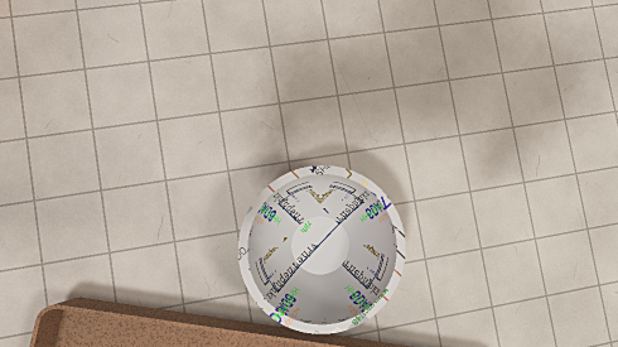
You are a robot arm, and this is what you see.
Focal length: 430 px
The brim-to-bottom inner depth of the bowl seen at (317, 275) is 3.9 cm.
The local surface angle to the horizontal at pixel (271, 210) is 67 degrees.
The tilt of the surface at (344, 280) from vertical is 36 degrees.
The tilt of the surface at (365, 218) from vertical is 32 degrees.
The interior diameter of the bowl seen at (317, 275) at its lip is 7.6 cm.
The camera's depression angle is 83 degrees.
